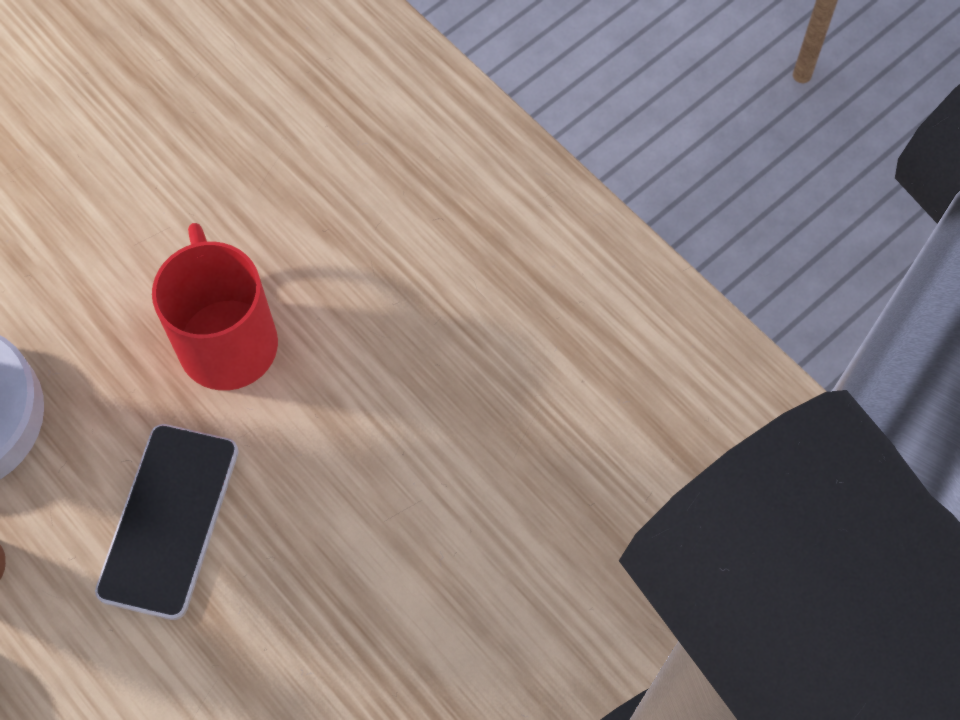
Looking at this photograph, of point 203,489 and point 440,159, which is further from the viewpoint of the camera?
point 440,159

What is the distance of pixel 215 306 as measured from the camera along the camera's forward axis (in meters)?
1.165

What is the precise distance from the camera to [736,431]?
1123mm

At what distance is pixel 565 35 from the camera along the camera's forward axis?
2.190 m

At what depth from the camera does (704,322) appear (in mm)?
1161

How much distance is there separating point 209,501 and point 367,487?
11.8 centimetres

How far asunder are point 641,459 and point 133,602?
0.389 m

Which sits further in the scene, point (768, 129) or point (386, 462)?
point (768, 129)

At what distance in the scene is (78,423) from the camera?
1130 millimetres

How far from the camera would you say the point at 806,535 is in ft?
1.539

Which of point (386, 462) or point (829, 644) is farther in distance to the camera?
point (386, 462)

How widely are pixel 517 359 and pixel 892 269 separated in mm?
1038

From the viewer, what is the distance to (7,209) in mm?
1207

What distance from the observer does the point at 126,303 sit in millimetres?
1171

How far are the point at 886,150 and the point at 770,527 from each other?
5.707 ft

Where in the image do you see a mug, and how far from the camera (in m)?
(215, 304), 1.166 m

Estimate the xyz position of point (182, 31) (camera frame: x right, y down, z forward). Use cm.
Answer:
(-25.8, -28.5, 127.8)

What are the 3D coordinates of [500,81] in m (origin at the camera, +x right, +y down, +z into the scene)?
(0.030, -0.408, 2.157)
